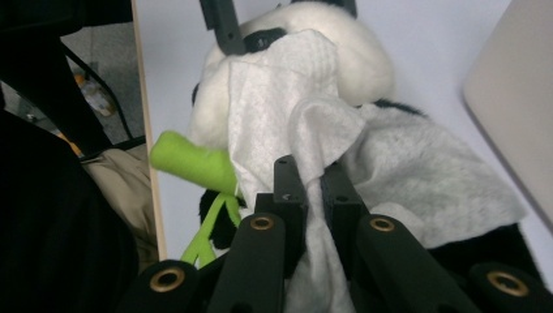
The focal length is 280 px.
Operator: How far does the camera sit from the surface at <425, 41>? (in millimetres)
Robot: 300 mm
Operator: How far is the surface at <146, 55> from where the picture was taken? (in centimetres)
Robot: 33.0 cm
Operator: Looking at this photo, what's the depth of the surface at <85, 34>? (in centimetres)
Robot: 144.2 cm
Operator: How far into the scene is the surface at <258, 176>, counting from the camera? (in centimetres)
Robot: 11.5 cm
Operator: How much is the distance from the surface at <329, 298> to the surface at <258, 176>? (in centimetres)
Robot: 5.5 cm
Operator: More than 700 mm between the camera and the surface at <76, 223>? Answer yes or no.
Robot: no
